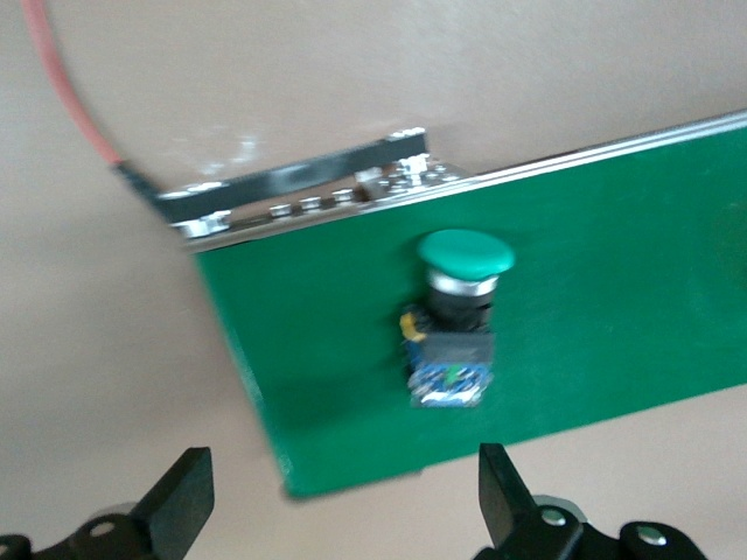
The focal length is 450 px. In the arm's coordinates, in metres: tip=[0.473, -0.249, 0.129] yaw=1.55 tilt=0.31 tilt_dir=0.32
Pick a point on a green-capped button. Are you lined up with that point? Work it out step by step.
Green-capped button: pixel (468, 256)
Where the gripper would land: (341, 360)
Error right in the picture ≈ 0.059 m
Error up in the picture ≈ 0.055 m
Picture right, in the arm's axes = (cos(yaw), sin(yaw)) = (cos(1.55), sin(1.55)) = (0.021, 1.000)
Picture up, in the arm's axes = (-sin(yaw), cos(yaw)) = (-1.000, 0.021)
Move = error right × picture right + error up × picture up = 0.059 × (0.021, 1.000) + 0.055 × (-1.000, 0.021) = (-0.054, 0.060) m
Target = tip + move = (0.473, -0.249) + (-0.054, 0.060) = (0.419, -0.189) m
Length of the move = √((-0.054)² + 0.060²) = 0.081 m
Lined up (within 0.02 m)? 0.081 ≥ 0.02, so no
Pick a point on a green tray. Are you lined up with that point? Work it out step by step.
Green tray: pixel (621, 320)
Where the gripper would land: (341, 360)
Error right in the picture ≈ 0.146 m
Error up in the picture ≈ 0.012 m
Picture right, in the arm's axes = (cos(yaw), sin(yaw)) = (cos(1.55), sin(1.55)) = (0.021, 1.000)
Picture up, in the arm's axes = (-sin(yaw), cos(yaw)) = (-1.000, 0.021)
Move = error right × picture right + error up × picture up = 0.146 × (0.021, 1.000) + 0.012 × (-1.000, 0.021) = (-0.009, 0.146) m
Target = tip + move = (0.473, -0.249) + (-0.009, 0.146) = (0.464, -0.103) m
Length of the move = √((-0.009)² + 0.146²) = 0.146 m
Lined up (within 0.02 m)? 0.146 ≥ 0.02, so no
